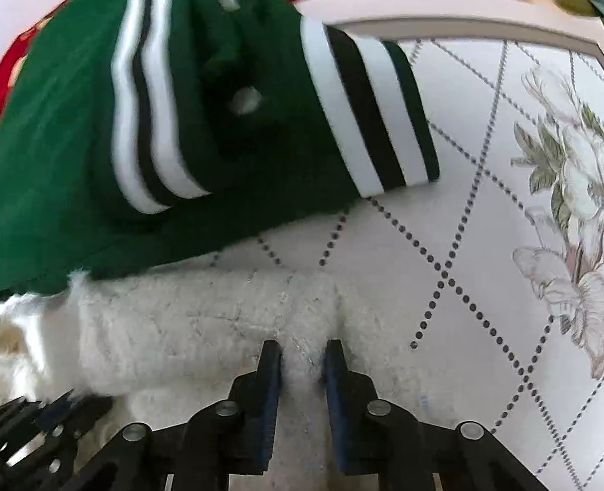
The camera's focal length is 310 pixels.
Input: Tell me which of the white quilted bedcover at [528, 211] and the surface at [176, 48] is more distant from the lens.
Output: The white quilted bedcover at [528, 211]
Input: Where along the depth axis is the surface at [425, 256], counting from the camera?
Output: 155 mm
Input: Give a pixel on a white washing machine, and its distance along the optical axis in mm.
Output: I can't answer that: there isn't a white washing machine in the photo.
